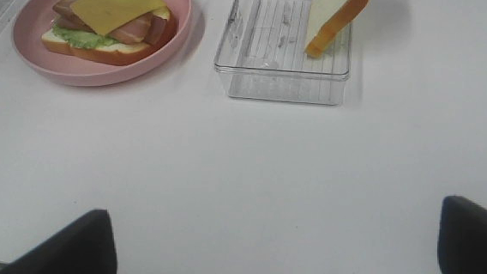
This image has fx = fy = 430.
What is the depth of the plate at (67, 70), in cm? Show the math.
True size ≈ 19.7 cm
Edges: (14, 45), (191, 5)
Apparent size = sqrt((191 - 14)^2 + (45 - 5)^2) = 181 px
Depth = focal length * true size / apparent size = 430 * 19.7 / 181 = 46.8 cm
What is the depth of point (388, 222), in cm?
35.4
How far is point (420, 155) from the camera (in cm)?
39.3
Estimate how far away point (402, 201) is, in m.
0.36
